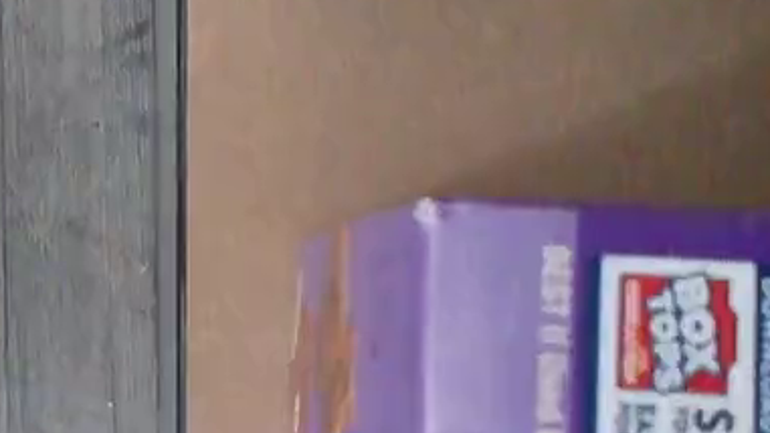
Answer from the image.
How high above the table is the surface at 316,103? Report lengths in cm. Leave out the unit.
0.0

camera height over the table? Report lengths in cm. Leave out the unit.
30.6

